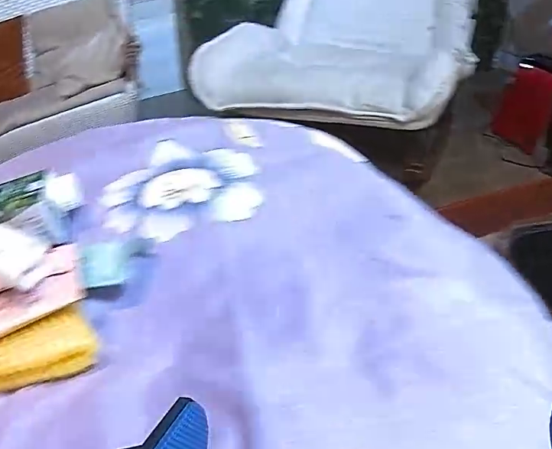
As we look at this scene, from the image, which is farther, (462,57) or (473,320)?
(462,57)

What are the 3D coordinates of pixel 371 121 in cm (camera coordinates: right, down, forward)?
(23.7, -26.8, 117.3)

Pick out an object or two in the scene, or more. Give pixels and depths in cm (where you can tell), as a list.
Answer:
- white lounge chair (362,46)
- purple flowered cloth (301,336): 23.6 cm
- white sofa (18,76): 154.5 cm
- yellow sponge (30,356): 22.7 cm

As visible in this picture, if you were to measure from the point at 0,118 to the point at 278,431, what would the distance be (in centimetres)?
153.4

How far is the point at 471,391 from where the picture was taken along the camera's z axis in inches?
7.31

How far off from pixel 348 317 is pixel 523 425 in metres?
0.107

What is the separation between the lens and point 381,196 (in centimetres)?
35.3

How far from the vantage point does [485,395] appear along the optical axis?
0.182m

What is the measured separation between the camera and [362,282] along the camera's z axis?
0.870 ft

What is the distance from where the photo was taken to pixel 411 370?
20.3 cm

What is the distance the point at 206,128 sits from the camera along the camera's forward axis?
46.5cm

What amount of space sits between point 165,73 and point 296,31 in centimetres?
102.2

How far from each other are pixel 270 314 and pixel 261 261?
0.175ft

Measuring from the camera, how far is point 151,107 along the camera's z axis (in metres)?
2.316

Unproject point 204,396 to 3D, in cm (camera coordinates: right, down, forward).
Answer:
(-3.6, 7.9, 20.9)

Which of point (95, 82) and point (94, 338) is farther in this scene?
point (95, 82)

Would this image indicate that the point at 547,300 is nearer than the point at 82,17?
Yes

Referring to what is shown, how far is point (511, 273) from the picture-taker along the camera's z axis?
10.52 inches
